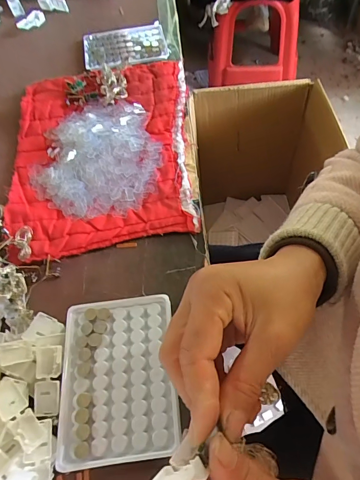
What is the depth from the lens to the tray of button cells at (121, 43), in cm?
56.0
